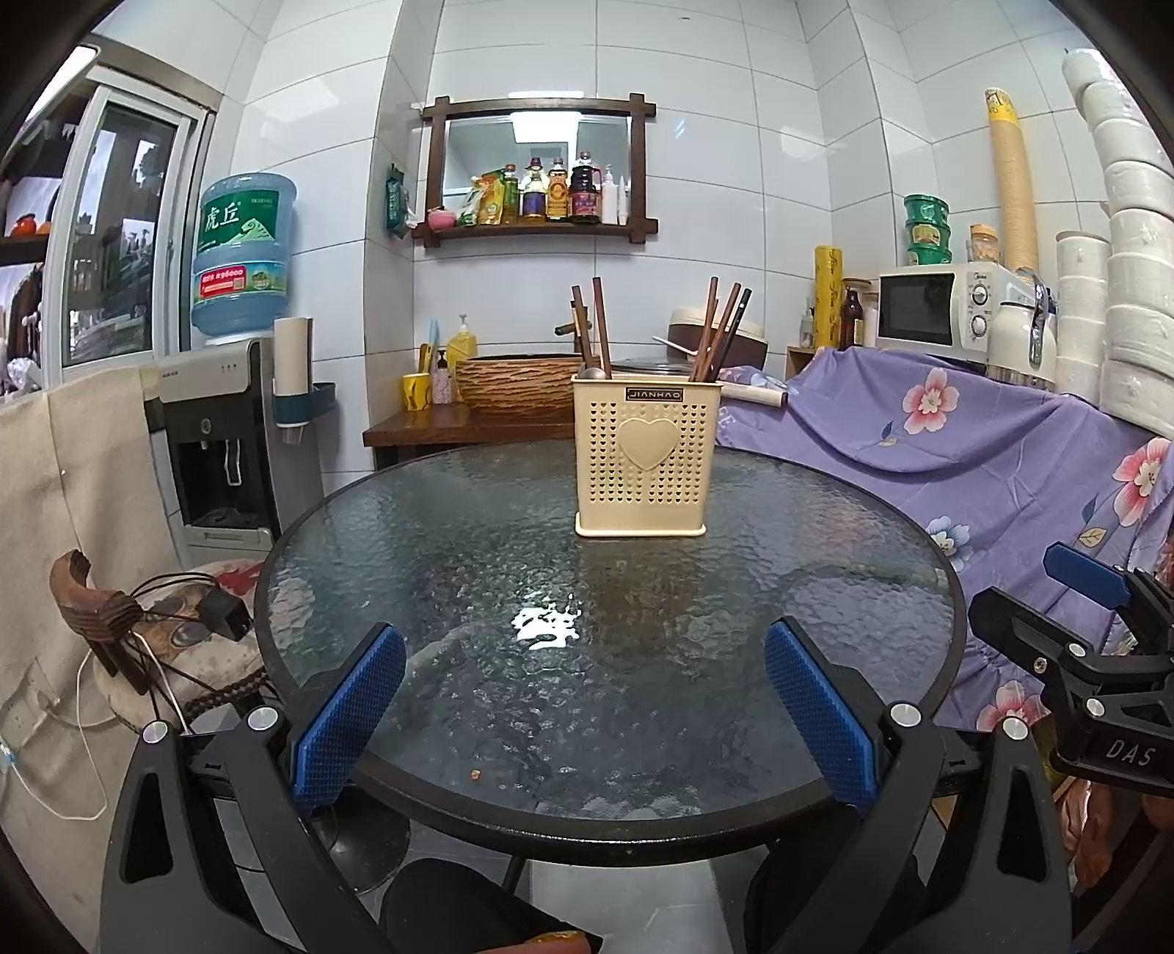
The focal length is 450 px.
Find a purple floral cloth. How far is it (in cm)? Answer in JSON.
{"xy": [954, 456], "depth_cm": 64.8}
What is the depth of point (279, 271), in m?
0.769
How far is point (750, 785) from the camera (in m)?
0.176
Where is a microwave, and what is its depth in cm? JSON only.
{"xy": [947, 305], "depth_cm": 75.0}
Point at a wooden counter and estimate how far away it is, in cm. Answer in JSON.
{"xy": [419, 430], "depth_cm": 99.4}
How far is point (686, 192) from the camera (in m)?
1.238
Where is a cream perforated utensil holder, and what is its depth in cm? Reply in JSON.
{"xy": [644, 461], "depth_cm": 42.3}
